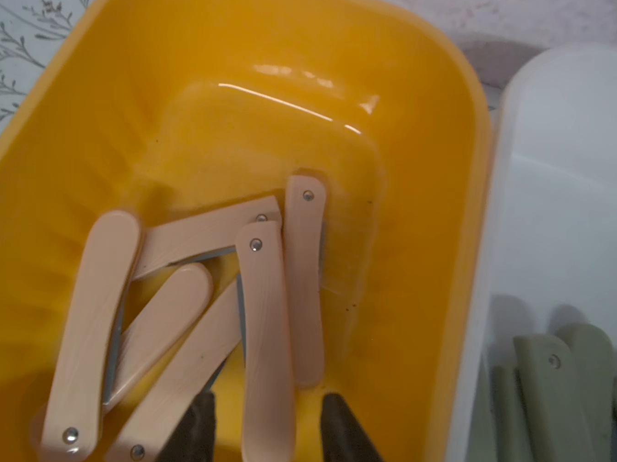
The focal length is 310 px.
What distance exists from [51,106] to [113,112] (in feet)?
0.108

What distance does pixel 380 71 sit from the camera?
0.537 feet

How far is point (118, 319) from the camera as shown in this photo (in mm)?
127

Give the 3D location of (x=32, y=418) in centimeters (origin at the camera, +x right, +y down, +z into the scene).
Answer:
(-12.0, 7.6, 11.6)

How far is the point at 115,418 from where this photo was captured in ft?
0.415

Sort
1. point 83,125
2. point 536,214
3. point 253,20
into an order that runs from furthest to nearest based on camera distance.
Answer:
point 536,214
point 253,20
point 83,125

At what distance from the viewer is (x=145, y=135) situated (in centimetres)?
16.3

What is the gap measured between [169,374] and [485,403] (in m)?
0.143

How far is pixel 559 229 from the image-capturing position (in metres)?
0.198

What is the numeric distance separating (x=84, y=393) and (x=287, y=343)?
86 millimetres

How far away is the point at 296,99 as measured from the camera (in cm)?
18.7

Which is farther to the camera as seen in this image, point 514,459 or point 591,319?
point 591,319

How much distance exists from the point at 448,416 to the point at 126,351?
0.126 m

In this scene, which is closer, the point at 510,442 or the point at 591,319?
the point at 510,442

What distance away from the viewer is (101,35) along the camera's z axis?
12.1 cm

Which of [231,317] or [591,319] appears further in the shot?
[591,319]

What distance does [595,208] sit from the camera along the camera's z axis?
0.674 feet

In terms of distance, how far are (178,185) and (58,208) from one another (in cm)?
5.8

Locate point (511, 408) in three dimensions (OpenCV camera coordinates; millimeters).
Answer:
(90, 75, 152)

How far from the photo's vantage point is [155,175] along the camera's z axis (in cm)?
16.3

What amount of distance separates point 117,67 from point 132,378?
133 mm

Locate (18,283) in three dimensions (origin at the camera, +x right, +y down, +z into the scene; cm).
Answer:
(-11.7, 2.0, 10.9)

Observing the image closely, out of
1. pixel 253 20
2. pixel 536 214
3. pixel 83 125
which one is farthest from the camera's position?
pixel 536 214
